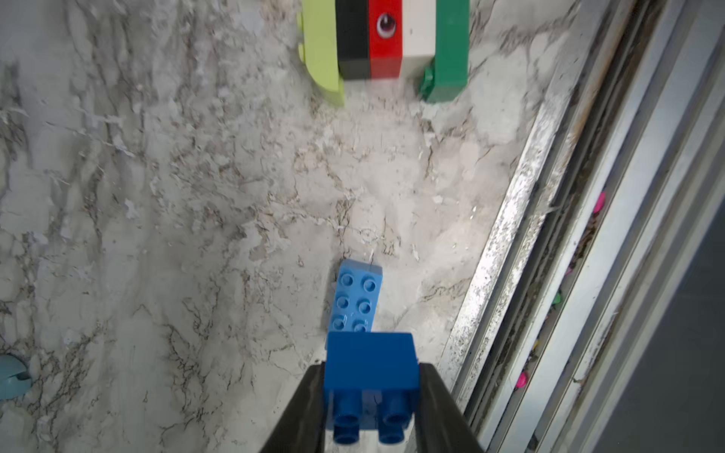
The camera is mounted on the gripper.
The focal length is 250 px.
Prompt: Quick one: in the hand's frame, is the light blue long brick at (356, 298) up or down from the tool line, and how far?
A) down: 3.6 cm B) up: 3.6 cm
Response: A

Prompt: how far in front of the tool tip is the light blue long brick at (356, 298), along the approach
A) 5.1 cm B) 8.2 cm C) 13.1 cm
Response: B

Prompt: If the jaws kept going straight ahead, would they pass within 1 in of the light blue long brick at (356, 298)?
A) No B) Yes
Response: A

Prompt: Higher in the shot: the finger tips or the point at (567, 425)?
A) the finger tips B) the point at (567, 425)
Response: A

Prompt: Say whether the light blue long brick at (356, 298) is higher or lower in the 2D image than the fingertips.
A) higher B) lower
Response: A

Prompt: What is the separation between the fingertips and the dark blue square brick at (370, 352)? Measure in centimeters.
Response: 1.8 cm

